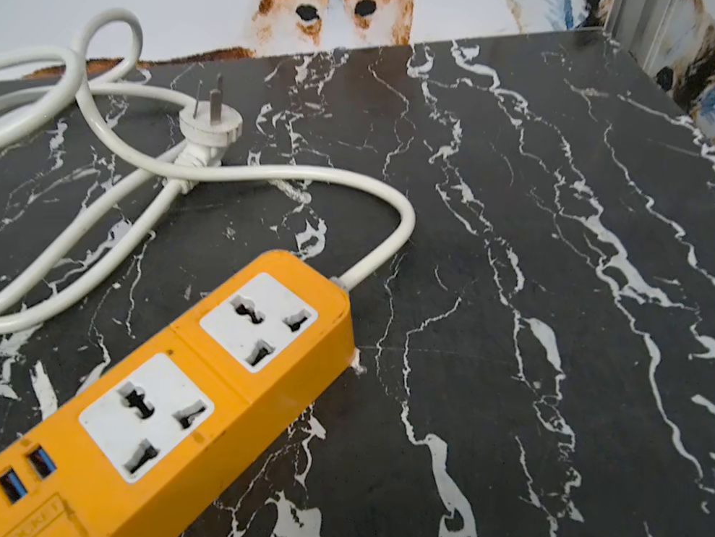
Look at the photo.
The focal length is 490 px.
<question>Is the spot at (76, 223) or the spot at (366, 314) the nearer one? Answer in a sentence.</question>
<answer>The spot at (366, 314) is closer.</answer>
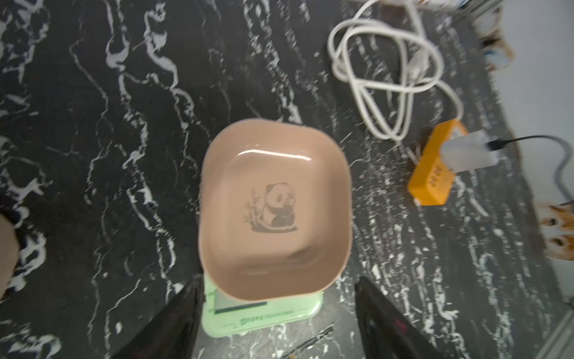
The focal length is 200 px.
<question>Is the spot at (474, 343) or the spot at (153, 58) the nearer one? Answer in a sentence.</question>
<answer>The spot at (153, 58) is closer.</answer>
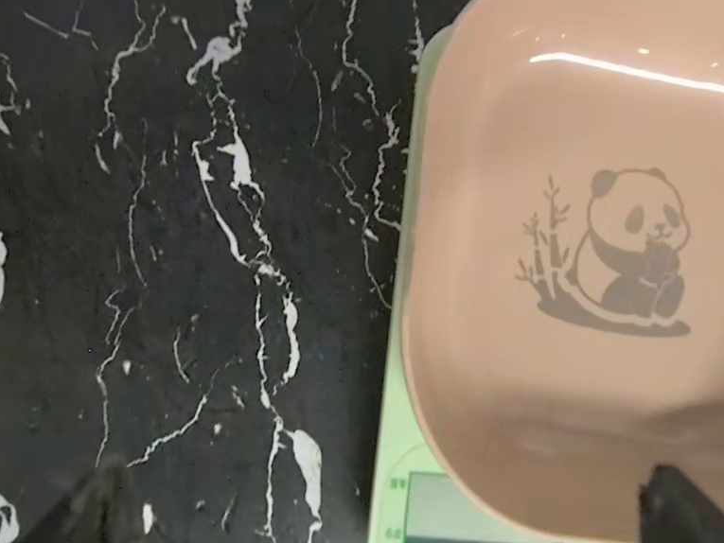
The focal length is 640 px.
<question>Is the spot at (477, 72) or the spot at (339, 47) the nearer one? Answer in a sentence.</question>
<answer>The spot at (477, 72) is closer.</answer>
